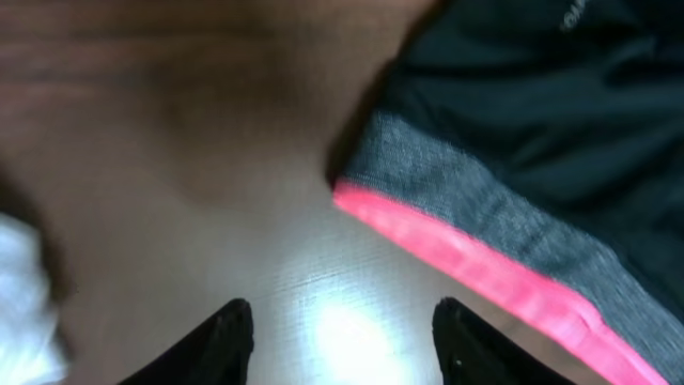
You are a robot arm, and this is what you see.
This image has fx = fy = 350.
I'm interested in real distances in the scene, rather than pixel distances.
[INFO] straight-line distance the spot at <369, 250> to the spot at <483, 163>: 8 centimeters
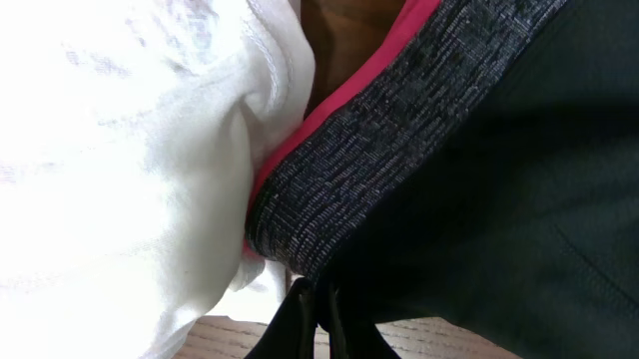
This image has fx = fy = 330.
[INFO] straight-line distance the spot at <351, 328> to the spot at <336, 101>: 9 centimeters
